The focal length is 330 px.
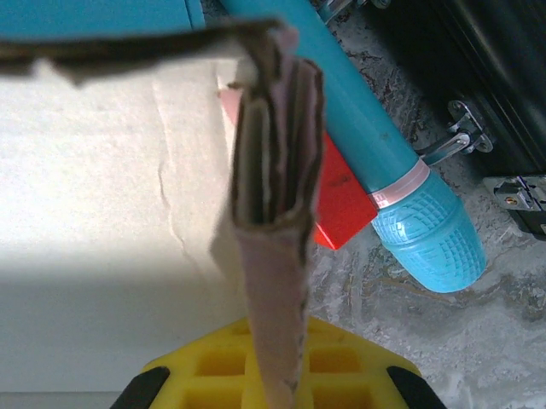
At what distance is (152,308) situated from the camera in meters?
0.145

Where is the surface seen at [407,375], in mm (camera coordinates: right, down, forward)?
(24, 31, 60)

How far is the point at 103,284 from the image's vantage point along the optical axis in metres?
0.144

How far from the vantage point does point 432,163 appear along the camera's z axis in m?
0.187

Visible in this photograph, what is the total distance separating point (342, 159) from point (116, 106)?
0.099m

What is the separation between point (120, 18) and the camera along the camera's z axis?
0.129 metres

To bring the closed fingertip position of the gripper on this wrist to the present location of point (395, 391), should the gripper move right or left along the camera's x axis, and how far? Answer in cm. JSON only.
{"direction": "right", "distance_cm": 1.9}

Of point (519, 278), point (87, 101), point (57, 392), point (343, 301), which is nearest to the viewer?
point (87, 101)

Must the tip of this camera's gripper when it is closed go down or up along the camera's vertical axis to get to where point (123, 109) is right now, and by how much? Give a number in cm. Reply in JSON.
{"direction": "up", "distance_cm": 7.2}

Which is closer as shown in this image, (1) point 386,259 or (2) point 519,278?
(1) point 386,259

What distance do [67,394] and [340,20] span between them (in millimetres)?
233

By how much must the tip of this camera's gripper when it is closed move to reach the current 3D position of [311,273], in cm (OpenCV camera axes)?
(2.0, 0.3, 9.5)

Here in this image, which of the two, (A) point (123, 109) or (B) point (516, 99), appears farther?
(B) point (516, 99)

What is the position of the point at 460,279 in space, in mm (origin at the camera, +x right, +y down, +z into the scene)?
(93, 38, 166)

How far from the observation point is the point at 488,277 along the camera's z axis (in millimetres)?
224

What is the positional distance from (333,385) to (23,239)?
0.142 meters

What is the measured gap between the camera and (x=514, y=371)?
0.771 ft

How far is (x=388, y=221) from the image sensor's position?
16.5 centimetres

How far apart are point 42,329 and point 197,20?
0.148m

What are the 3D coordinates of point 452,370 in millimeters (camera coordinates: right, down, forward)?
(119, 110, 220)

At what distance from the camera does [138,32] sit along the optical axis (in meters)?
0.131

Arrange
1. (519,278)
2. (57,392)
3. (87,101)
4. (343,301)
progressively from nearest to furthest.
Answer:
(87,101) → (57,392) → (343,301) → (519,278)

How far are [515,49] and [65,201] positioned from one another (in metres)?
0.203

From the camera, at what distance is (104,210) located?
0.458 feet

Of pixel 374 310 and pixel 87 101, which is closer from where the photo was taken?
pixel 87 101

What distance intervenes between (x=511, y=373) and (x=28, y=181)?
1.032ft

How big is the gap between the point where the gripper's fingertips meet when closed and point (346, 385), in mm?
37
